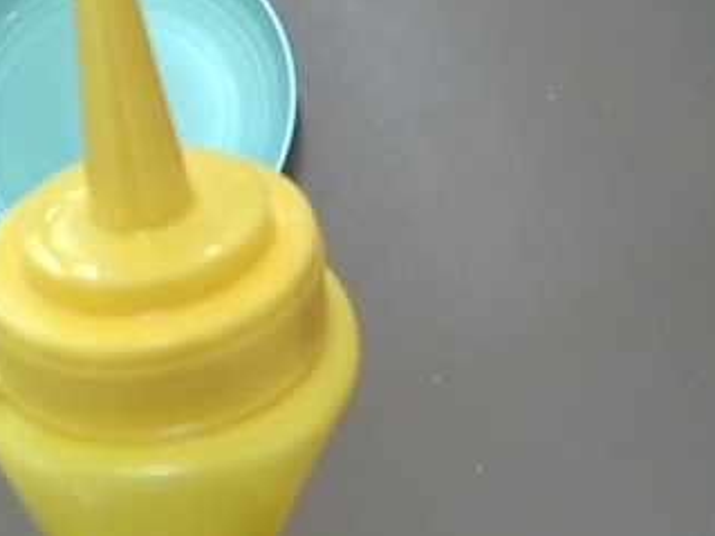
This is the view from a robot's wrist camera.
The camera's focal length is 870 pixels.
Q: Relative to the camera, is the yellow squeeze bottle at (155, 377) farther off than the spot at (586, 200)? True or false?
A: False
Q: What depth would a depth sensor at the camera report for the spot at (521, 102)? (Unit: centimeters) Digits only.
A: 44
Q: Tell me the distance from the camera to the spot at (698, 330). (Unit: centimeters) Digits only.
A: 41
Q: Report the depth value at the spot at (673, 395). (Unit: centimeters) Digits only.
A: 40
